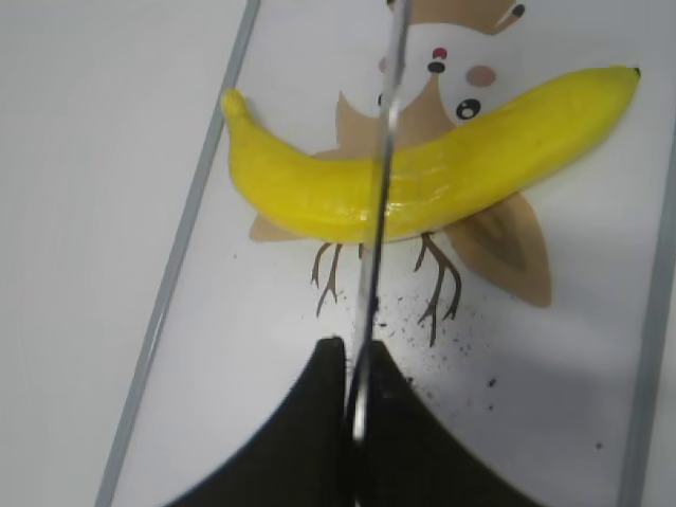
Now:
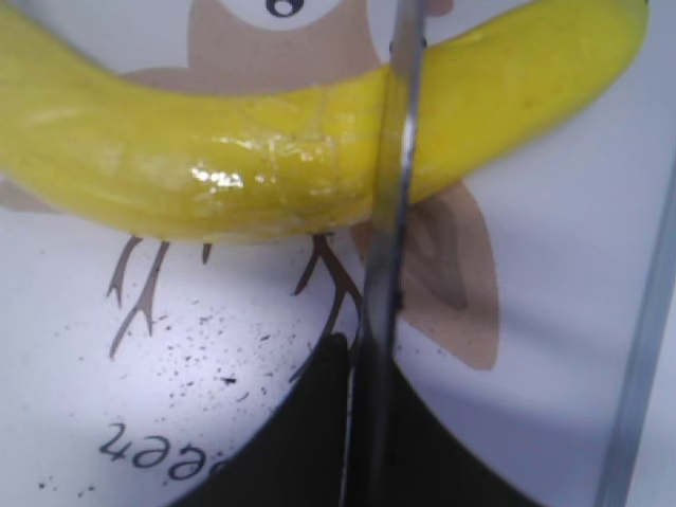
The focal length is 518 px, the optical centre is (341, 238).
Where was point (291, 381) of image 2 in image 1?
[419, 323]
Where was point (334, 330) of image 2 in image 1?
[441, 291]
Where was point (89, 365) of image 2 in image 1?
[307, 321]
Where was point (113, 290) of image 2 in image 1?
[314, 279]
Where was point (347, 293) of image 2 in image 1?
[447, 268]
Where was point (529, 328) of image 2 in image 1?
[574, 278]
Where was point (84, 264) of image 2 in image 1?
[298, 267]
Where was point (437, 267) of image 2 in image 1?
[503, 245]
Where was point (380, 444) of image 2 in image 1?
on the gripper
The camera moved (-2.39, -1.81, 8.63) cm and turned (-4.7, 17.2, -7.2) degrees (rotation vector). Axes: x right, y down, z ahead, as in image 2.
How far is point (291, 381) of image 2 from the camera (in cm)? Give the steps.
In image 1: (419, 323)
Lens distortion: small
Without the rotation = (419, 323) rotated by (4.7, -17.2, 7.2) degrees = (254, 279)
Shift in y = 279 - 381 = -102 px
Pixels from centre = 279 - 238 = 41 px
Depth = (focal length * move down - pixels from centre * move ahead) / shift = (518 * (-1.81) - 41 * 8.63) / (-102) = (-937.58 - 353.83) / (-102) = -1291.41 / (-102) = 12.7 cm
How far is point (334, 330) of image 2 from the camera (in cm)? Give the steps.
In image 1: (441, 291)
Lens distortion: small
Without the rotation = (441, 291) rotated by (4.7, -17.2, 7.2) degrees = (280, 250)
Shift in y = 250 - 330 = -80 px
Pixels from centre = 250 - 238 = 12 px
Depth = (focal length * move down - pixels from centre * move ahead) / shift = (518 * (-1.81) - 12 * 8.63) / (-80) = (-937.58 - 103.56) / (-80) = -1041.14 / (-80) = 13.0 cm
